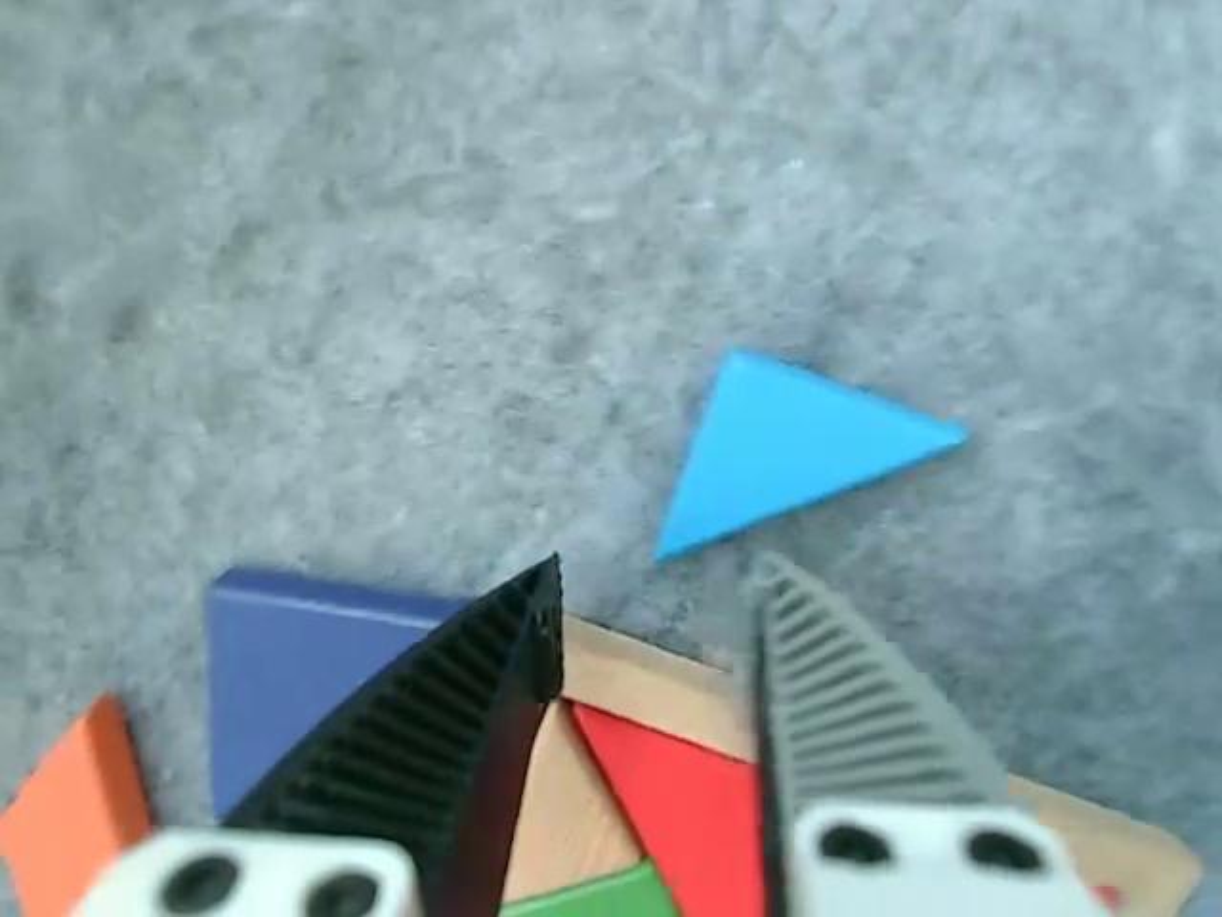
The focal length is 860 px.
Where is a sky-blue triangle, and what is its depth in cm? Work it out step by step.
Pixel: (787, 438)
Edges: (759, 355), (814, 502)
Apparent span = √((814 - 759)² + (502 - 355)²) = 157 px
Real span ≈ 2.2 cm
Depth = focal length × real span / apparent span = 860 × 2.2 / 157 = 12.1 cm
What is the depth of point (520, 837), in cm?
14.7
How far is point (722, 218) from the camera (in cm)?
12.0
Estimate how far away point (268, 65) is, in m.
0.119
